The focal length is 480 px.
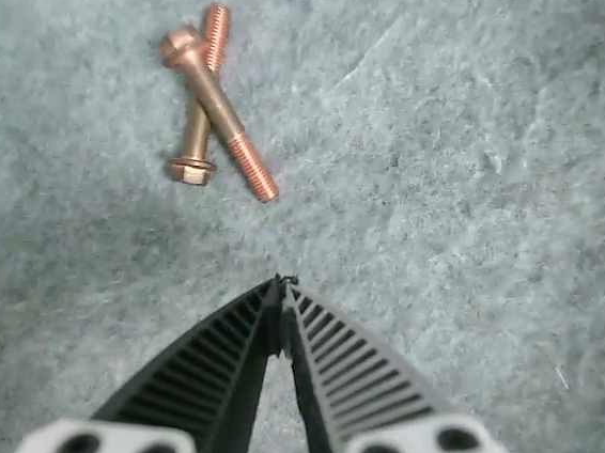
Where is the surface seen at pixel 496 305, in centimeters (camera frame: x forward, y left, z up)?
(19.0, -7.5, -3.1)

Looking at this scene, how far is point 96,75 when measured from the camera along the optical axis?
205 mm

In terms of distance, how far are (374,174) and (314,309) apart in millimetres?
91

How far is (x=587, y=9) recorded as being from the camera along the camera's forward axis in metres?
0.177

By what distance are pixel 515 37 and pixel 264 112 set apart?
0.100 meters

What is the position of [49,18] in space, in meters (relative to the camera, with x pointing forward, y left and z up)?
(0.207, 0.110, 0.090)

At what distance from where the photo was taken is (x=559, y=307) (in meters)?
0.187

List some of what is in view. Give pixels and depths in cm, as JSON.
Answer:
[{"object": "desk", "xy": [489, 122], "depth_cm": 18.5}]

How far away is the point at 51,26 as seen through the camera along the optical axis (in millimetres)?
207

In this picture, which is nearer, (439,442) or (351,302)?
(439,442)

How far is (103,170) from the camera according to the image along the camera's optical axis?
207mm

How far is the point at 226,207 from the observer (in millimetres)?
201

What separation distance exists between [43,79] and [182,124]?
0.219ft

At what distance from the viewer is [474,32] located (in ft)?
0.601

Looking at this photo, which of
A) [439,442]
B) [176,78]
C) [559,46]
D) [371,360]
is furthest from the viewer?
[176,78]

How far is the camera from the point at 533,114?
182 mm

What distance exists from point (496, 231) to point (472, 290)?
2.5cm

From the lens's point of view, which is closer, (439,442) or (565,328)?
(439,442)
